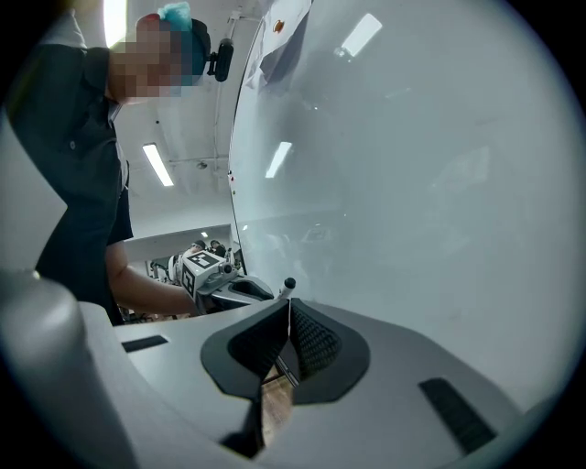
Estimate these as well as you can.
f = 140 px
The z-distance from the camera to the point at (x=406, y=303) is 3 in.
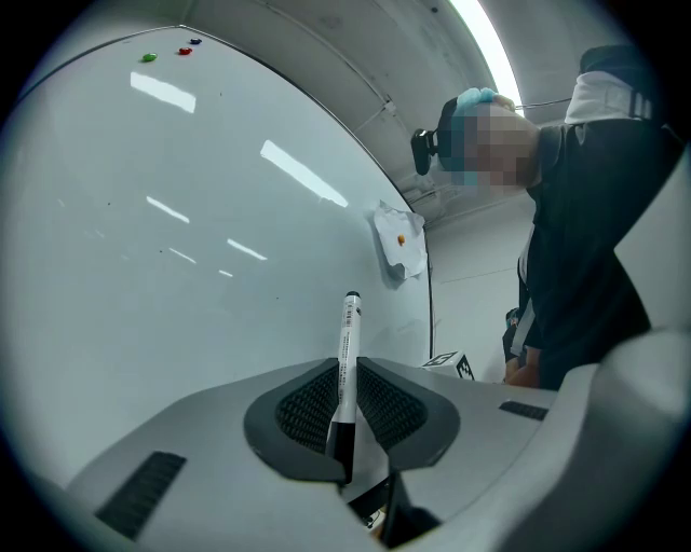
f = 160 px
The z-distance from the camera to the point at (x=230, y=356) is 5 in.
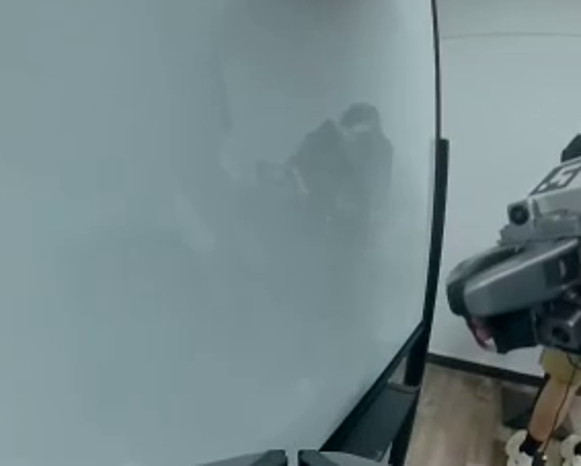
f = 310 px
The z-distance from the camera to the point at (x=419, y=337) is 21 in.
